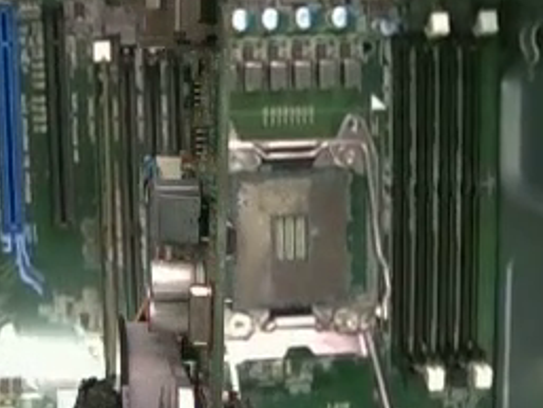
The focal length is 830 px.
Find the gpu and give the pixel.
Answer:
(163,343)

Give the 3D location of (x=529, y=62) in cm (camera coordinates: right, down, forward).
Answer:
(10.1, -5.7, 35.3)

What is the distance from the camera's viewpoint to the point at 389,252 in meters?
0.37

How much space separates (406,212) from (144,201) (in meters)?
0.11

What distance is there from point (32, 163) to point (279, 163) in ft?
0.34

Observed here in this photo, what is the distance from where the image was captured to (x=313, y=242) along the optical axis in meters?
0.36

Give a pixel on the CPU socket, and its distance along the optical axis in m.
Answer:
(303, 237), 0.363 m

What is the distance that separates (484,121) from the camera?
37.2 cm

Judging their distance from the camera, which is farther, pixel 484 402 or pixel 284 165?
pixel 484 402

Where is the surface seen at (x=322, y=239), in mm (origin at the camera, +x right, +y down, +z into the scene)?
(20, 15, 364)

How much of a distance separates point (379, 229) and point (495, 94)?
7.5 centimetres

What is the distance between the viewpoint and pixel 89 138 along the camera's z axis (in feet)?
1.10

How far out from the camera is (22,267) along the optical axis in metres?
0.33

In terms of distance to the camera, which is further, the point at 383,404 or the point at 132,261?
the point at 383,404

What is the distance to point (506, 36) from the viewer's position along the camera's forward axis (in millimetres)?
363

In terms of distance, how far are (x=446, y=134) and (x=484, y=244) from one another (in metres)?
0.05

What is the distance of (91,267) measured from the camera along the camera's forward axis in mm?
344

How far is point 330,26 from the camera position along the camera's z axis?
0.35 m

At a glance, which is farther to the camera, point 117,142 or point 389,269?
point 389,269
